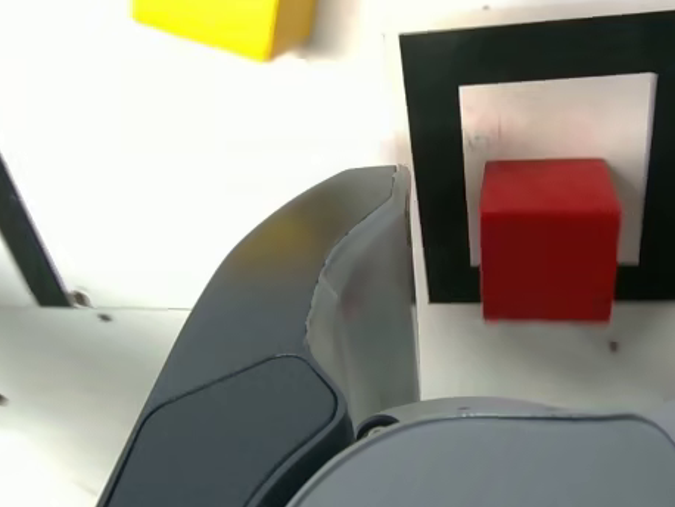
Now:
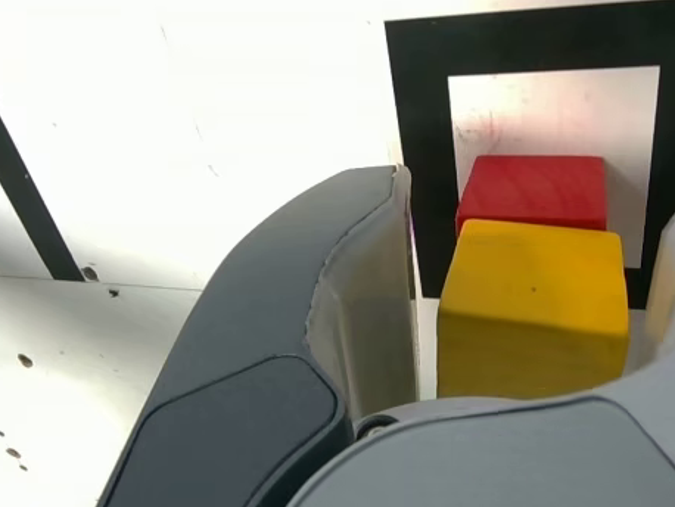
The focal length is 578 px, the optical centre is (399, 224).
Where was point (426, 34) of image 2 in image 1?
[438, 46]
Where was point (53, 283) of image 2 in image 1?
[37, 311]
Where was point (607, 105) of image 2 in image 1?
[607, 110]
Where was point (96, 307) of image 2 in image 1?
[83, 335]
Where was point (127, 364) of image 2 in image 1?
[111, 398]
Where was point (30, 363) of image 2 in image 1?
[4, 401]
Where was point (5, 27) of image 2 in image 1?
[5, 45]
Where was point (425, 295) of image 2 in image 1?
[432, 299]
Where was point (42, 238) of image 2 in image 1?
[27, 262]
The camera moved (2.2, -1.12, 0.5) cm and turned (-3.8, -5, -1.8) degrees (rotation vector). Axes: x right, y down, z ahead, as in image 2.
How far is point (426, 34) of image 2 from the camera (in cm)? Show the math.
In image 1: (438, 46)
Lens distortion: small
Without the rotation = (438, 46) rotated by (3.8, 5, 1.8) degrees = (497, 3)
Disparity in x = 497 - 426 = 71 px
Pixels from centre = 497 - 399 = 98 px
Depth = (focal length · move right - pixels from centre · move ahead) / disparity = (578 · 2.2 - 98 · 0.5) / 71 = (1271.6 - 49) / 71 = 1222.6 / 71 = 17.2 cm
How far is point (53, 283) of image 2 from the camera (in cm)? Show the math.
In image 1: (37, 311)
Lens distortion: small
Without the rotation = (37, 311) rotated by (3.8, 5, 1.8) degrees = (104, 259)
Disparity in x = 104 - 53 = 51 px
Pixels from centre = 104 - 399 = -295 px
Depth = (focal length · move right - pixels from centre · move ahead) / disparity = (578 · 2.2 - (-295) · 0.5) / 51 = (1271.6 - (-147.5)) / 51 = 1419.1 / 51 = 27.8 cm
